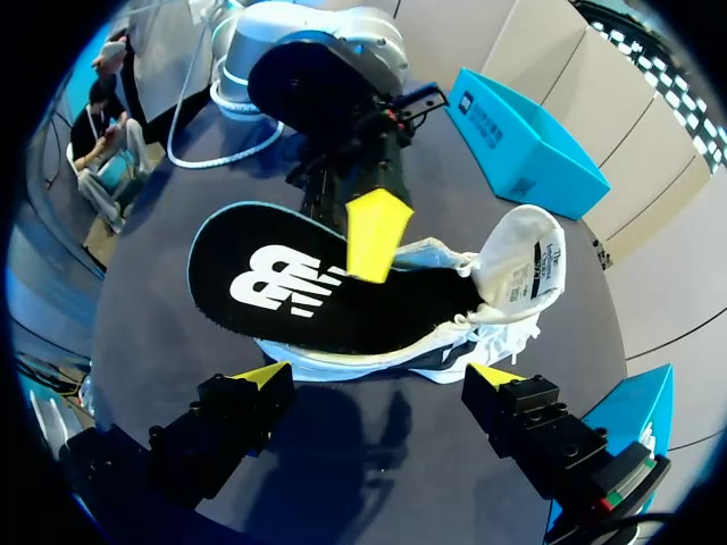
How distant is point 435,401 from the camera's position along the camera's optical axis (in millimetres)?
214

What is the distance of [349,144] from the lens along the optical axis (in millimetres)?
130

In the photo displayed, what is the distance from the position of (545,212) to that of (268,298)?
0.470ft

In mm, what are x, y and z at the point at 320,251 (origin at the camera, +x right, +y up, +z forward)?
(-25, 12, 101)

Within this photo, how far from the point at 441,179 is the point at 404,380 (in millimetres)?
307

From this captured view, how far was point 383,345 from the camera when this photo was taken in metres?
0.13

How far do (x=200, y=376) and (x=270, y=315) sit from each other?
181 mm

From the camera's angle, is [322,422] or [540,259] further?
[322,422]

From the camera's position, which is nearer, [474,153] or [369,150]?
[369,150]

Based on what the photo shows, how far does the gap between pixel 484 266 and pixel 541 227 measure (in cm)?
5.4

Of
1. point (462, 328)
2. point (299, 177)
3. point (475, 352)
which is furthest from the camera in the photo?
point (475, 352)

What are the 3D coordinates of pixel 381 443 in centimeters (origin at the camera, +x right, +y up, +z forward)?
(0.1, -15.4, 18.7)

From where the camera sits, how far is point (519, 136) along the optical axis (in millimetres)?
290

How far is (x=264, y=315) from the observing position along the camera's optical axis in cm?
8.3

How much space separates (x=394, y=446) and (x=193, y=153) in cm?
53.4

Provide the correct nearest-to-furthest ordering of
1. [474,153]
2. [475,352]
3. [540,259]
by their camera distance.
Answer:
[540,259], [475,352], [474,153]

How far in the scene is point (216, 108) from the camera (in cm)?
36.6

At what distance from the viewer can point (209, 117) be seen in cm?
34.5

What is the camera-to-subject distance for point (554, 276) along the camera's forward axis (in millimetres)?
98

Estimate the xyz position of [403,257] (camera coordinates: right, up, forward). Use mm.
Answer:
(16, 14, 154)

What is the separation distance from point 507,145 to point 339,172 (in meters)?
0.34

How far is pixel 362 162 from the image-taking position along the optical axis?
121 mm

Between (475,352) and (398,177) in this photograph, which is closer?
(398,177)
